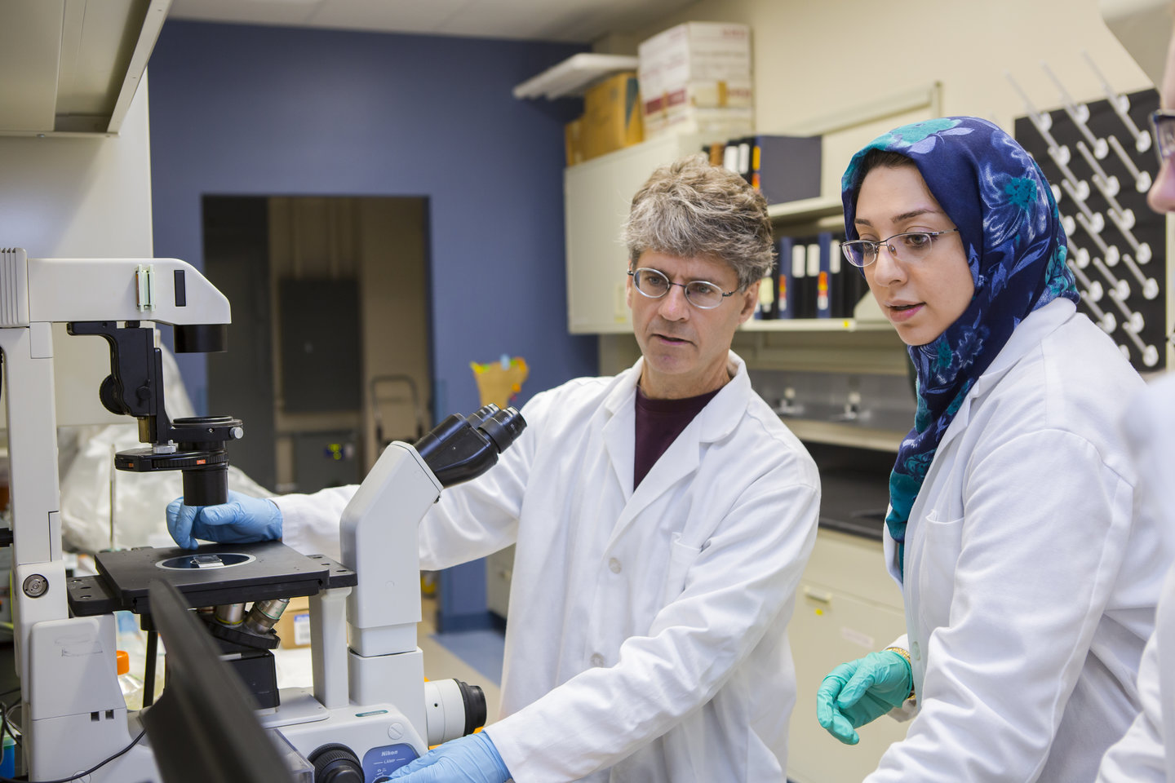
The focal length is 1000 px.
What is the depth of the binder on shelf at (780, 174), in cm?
352.7
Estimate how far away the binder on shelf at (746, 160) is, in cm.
351.8
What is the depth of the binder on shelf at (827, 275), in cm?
326.8
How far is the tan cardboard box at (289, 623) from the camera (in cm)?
210.9
